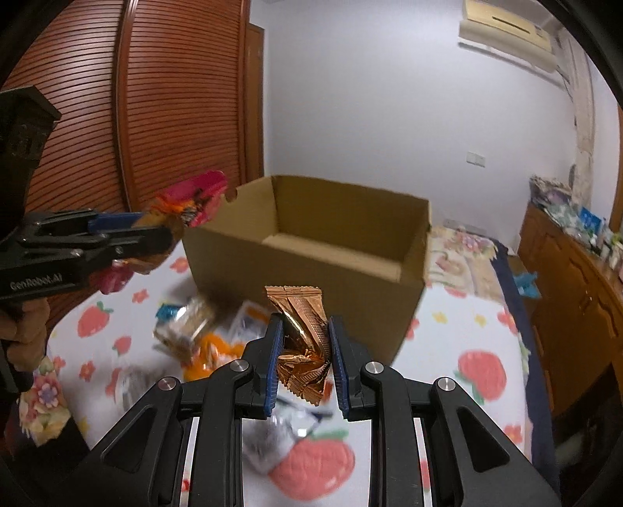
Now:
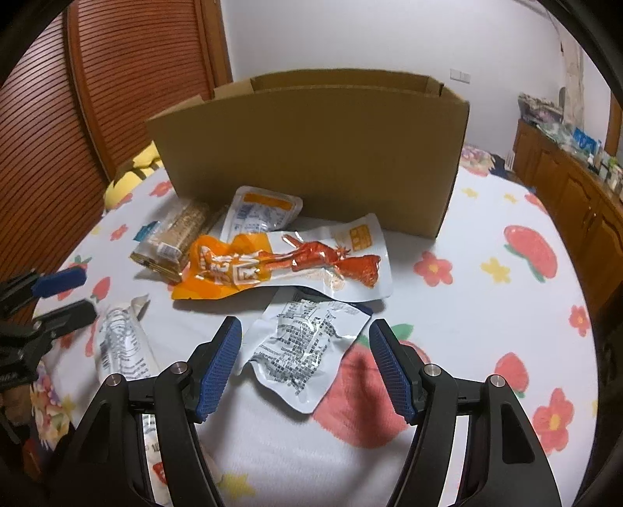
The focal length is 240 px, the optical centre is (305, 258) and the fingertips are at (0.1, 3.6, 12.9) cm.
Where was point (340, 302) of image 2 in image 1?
[300, 408]
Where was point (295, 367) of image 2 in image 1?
[261, 443]
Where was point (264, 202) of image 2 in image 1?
[262, 320]
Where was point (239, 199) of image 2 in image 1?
[243, 310]
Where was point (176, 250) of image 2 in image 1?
[191, 341]
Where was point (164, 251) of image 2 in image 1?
[182, 339]
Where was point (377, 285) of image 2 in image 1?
[328, 401]
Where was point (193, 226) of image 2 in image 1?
[205, 322]
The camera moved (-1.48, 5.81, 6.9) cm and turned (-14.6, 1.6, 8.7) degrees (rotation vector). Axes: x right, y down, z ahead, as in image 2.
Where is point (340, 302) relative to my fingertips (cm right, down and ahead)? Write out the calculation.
Same point in image 1: (300, 408)
Lens distortion: too large to triangulate
Estimated depth ~ 14.5 cm
Right of the camera = (x - centre x) * depth / focal length = (340 - 305) * 14.5 / 240 = 2.1 cm
Down from the camera = (y - centre y) * depth / focal length = (302 - 258) * 14.5 / 240 = 2.7 cm
From the fingertips = (right, down, depth) - fingertips = (2.1, 2.7, 14.5) - (0.1, 3.6, 12.9) = (2.0, -0.9, 1.6) cm
If I closed now, would that point be between the fingertips? no
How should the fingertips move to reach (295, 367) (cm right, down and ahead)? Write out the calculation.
Same point in image 1: (261, 443)
Lens distortion: too large to triangulate
Estimated depth ~ 11.7 cm
Right of the camera ~ -0.5 cm
Down from the camera ~ 5.7 cm
From the fingertips = (right, down, depth) - fingertips = (-0.5, 5.7, 11.7) - (0.1, 3.6, 12.9) = (-0.6, 2.1, -1.2) cm
If I closed now, would that point be between the fingertips? maybe
